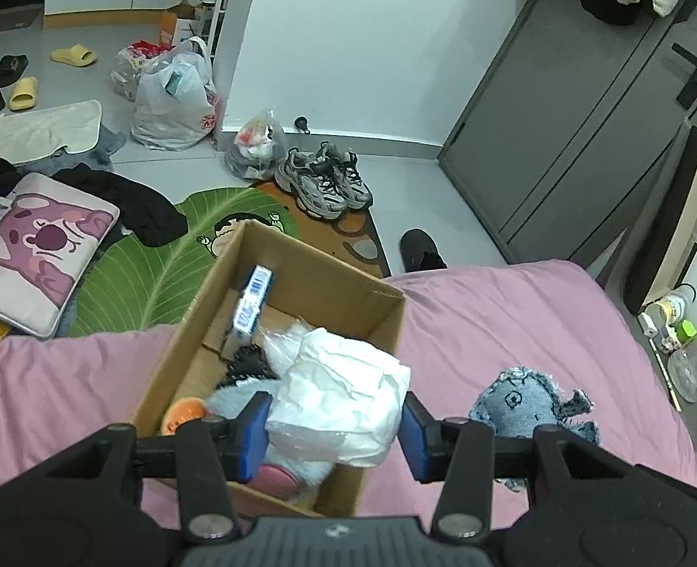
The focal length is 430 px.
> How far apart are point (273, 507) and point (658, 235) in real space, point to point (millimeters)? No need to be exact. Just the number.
825
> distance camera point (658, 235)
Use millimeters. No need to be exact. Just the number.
672
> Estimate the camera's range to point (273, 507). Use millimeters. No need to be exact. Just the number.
234
